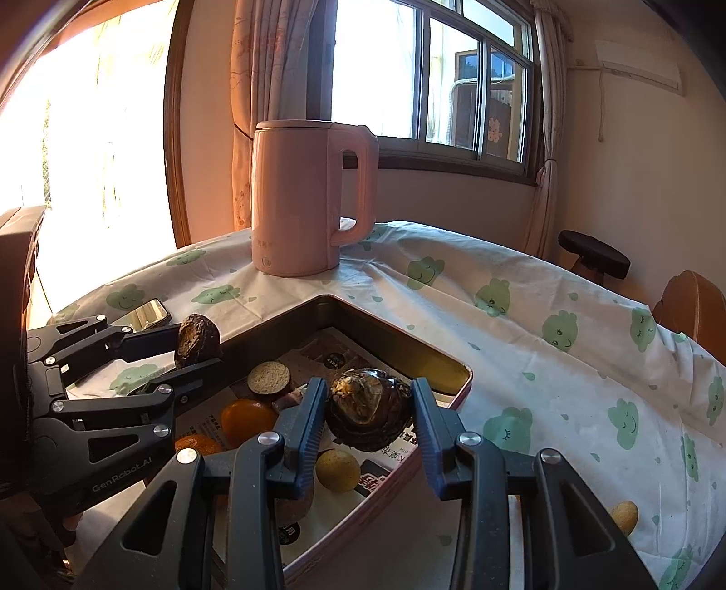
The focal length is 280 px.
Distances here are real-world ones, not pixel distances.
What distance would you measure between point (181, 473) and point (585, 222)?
2601 mm

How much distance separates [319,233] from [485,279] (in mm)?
224

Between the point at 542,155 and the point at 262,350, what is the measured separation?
93.03 inches

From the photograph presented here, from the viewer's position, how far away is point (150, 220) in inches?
30.60

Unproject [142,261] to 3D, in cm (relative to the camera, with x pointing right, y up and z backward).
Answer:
(-88.3, 20.3, -82.3)

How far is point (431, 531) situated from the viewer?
120 millimetres

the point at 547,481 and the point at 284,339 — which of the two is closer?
the point at 547,481

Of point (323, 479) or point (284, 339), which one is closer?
point (323, 479)

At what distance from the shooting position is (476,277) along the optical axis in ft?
1.071

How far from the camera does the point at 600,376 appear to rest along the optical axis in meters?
0.216

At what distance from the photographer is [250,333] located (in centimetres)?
20.0

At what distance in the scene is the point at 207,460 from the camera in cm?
6.7

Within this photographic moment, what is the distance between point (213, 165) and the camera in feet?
2.553

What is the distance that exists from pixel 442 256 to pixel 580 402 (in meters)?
0.248

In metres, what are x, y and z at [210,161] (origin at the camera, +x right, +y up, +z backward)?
(-0.549, 0.533, -0.767)

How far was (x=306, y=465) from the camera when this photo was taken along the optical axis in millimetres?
73
